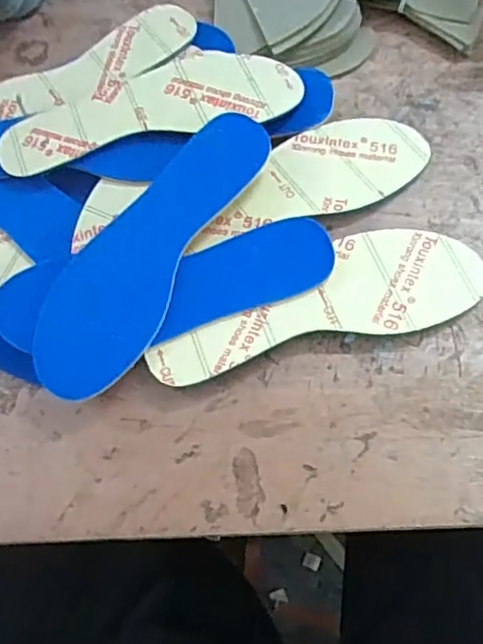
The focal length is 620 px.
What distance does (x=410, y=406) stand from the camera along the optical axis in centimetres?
36.4

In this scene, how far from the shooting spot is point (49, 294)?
1.297 feet

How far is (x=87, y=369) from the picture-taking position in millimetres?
375

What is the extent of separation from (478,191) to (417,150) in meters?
0.051

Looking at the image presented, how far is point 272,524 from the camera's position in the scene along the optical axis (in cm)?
35.0

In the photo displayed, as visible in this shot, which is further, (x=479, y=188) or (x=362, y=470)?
(x=479, y=188)

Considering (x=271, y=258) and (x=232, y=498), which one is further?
(x=271, y=258)

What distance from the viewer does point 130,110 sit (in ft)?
1.447

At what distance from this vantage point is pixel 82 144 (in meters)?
0.433

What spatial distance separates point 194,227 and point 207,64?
140mm

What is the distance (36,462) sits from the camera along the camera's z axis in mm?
384

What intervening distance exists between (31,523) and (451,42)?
1.470ft

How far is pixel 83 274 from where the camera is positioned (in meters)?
0.399

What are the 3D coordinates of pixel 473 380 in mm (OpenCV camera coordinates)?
(139, 35, 367)

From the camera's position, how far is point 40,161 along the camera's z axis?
43.0 cm

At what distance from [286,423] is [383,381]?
0.065 m

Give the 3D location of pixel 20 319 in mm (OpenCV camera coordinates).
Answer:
(-140, -1, 394)

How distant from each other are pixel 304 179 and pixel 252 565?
2.474ft

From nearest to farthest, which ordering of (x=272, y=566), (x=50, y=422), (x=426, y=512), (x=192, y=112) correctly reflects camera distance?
1. (x=426, y=512)
2. (x=50, y=422)
3. (x=192, y=112)
4. (x=272, y=566)

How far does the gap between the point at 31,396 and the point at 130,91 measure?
227mm

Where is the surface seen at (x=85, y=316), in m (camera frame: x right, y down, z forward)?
(-0.098, -0.003, 0.388)

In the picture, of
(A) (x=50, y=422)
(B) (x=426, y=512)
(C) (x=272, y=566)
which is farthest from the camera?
(C) (x=272, y=566)
